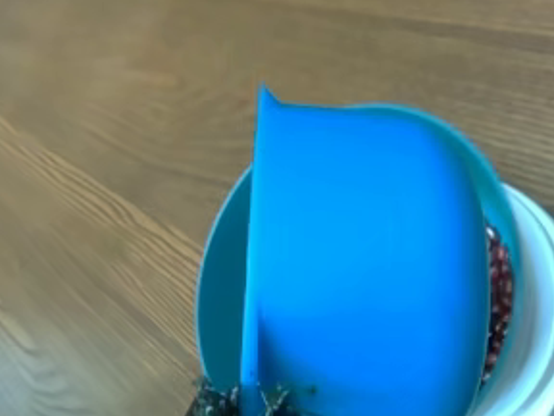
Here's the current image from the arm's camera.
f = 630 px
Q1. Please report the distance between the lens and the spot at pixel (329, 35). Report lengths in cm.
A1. I'd say 47.4 cm.

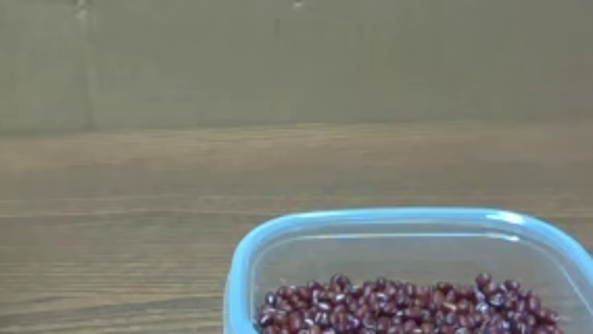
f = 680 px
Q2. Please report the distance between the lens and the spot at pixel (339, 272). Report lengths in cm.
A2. I'd say 35.1 cm.

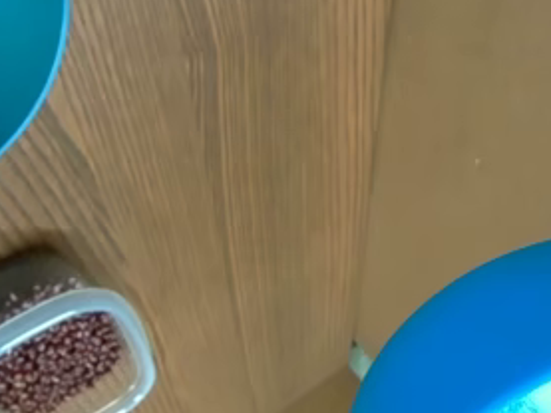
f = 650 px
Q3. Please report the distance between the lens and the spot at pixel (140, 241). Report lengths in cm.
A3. I'd say 51.2 cm.

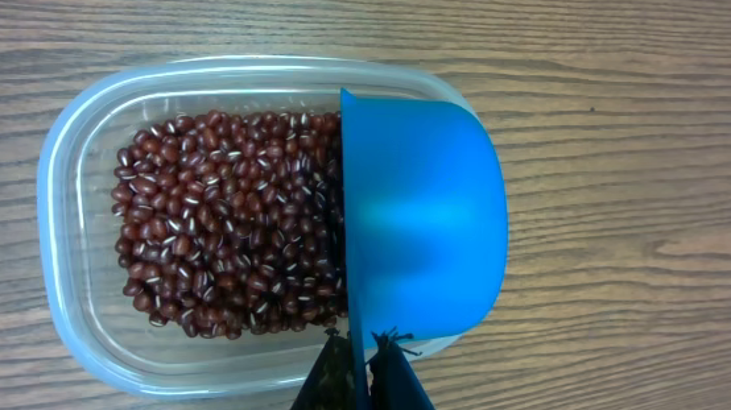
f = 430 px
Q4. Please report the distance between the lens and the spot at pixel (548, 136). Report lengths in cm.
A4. I'd say 25.9 cm.

